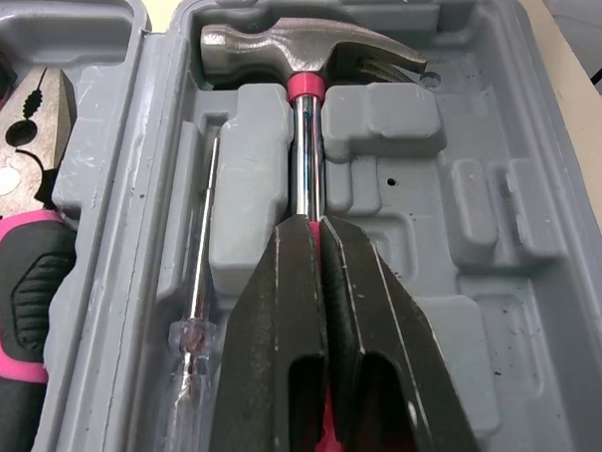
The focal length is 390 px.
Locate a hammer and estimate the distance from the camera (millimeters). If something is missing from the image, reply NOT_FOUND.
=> (310, 54), 128 mm
